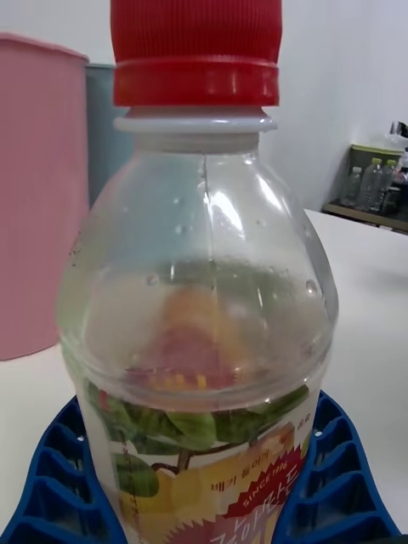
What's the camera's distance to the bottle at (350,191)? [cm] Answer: about 141.3 cm
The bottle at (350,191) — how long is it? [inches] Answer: about 6.4 in
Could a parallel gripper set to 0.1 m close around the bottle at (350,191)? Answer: yes
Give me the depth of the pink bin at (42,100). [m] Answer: about 0.211 m
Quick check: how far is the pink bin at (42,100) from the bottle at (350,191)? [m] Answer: about 1.426 m
